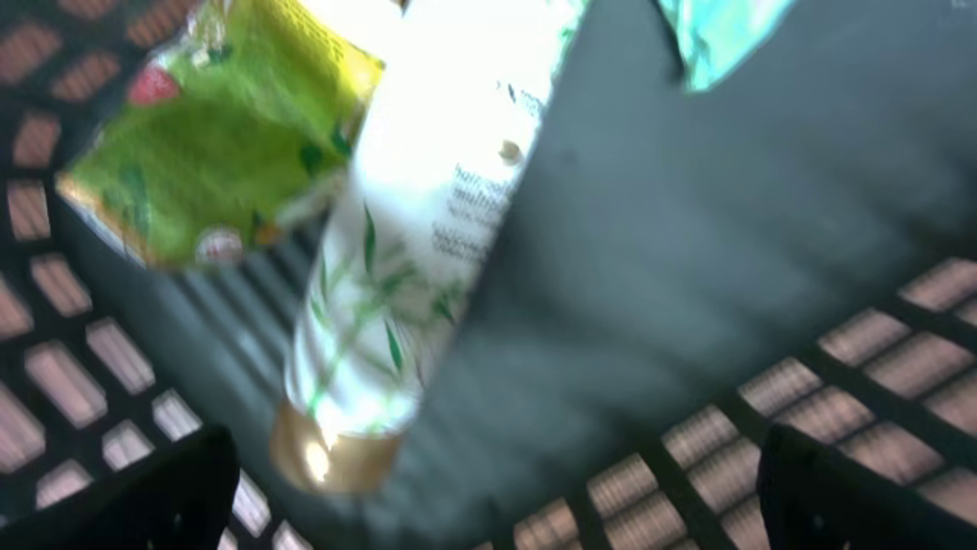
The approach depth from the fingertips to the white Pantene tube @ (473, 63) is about 8.7 cm.
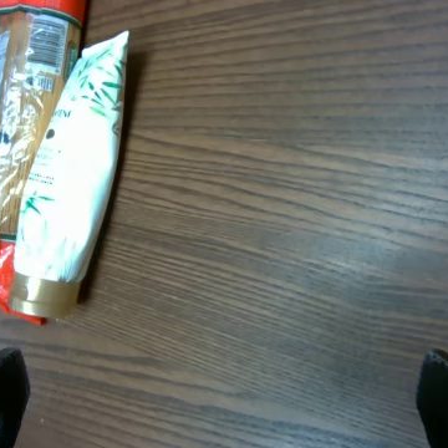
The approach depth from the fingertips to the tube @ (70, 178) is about 20.4 cm.
